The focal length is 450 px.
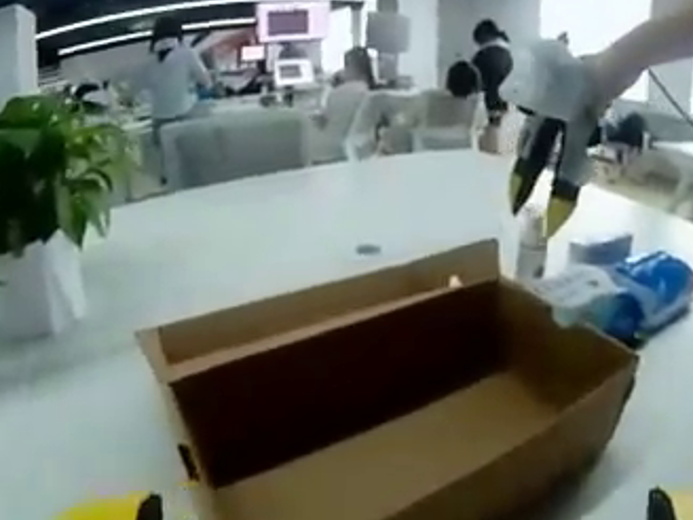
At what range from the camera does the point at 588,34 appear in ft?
14.785

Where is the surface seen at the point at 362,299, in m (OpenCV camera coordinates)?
(0.018, 0.043, 0.498)

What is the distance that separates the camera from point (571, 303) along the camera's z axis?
14.71 inches

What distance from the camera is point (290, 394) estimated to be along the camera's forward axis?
0.313m

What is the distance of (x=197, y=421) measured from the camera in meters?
0.286

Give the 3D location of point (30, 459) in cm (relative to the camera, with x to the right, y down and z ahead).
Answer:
(-29.7, 16.9, 30.4)

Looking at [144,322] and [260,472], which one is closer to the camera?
[260,472]

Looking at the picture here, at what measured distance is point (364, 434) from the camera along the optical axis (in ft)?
1.094

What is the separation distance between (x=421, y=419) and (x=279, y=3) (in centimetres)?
352.0

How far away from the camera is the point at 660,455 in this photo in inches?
10.67

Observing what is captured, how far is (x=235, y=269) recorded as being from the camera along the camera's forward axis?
24.75 inches

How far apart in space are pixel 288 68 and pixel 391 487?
3.581 m

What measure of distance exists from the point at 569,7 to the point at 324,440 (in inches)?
244.47

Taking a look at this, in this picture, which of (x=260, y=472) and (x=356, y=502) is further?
(x=260, y=472)

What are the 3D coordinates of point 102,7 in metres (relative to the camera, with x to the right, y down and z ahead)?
(-3.509, -3.596, 4.887)

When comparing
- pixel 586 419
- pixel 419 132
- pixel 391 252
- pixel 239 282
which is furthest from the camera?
pixel 419 132

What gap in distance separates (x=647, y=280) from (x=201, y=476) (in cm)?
48.5

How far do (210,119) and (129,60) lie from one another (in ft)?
19.076

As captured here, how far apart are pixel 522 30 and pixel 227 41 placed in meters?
4.226

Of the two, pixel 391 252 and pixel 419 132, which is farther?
pixel 419 132

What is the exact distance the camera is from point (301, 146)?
49.61 inches

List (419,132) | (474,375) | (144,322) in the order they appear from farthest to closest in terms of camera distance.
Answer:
(419,132)
(144,322)
(474,375)

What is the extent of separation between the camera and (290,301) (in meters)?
0.465
